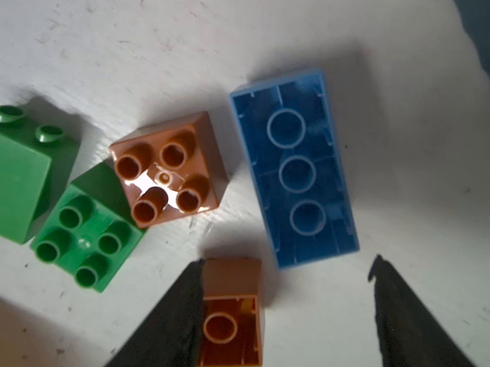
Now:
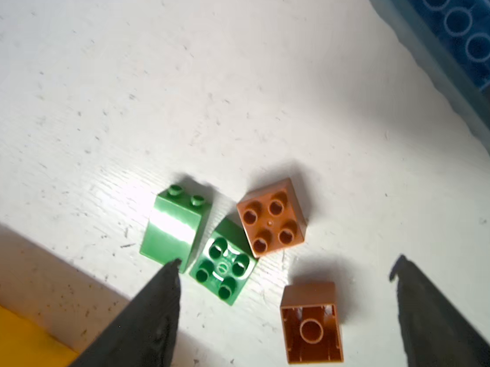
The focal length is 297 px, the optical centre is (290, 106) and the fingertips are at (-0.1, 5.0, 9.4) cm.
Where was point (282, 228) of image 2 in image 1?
[184, 187]
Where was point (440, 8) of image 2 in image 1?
out of view
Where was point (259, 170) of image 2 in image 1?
[158, 95]
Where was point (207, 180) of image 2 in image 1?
[72, 104]
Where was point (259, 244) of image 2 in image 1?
[145, 209]
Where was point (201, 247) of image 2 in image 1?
[53, 208]
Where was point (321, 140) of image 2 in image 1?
[261, 57]
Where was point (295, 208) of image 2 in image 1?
[210, 156]
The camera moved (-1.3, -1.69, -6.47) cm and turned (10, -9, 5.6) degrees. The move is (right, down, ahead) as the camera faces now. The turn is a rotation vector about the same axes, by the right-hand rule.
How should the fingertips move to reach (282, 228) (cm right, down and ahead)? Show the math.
Same point in image 1: (184, 187)
Lens distortion: small
Corrected for the turn = (184, 187) rotated by (-10, 9, -5.6) degrees = (240, 250)
Shift in x = 240 - 282 = -42 px
Pixels from centre = 240 - 290 = -50 px
Depth = (focal length * move right - pixels from centre * move ahead) / shift = (297 * (-1.3) - (-50) * (-6.47)) / (-42) = (-386.1 - 323.5) / (-42) = -709.6 / (-42) = 16.9 cm
Right of the camera: about -0.4 cm
Down from the camera: about 6.5 cm
Offset = (right, down, depth) - fingertips = (-0.4, 6.5, 16.9) - (-0.1, 5.0, 9.4) = (-0.3, 1.5, 7.5) cm
Between the fingers? no
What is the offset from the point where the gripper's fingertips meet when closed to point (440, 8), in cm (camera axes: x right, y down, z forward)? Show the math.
Same point in image 1: out of view, so can't triangulate
Depth by eye: about 14.8 cm
Right of the camera: about 7.5 cm
Down from the camera: about -4.6 cm
Offset = (right, down, depth) - fingertips = (7.5, -4.6, 14.8) - (-0.1, 5.0, 9.4) = (7.6, -9.6, 5.4) cm
Between the fingers? no
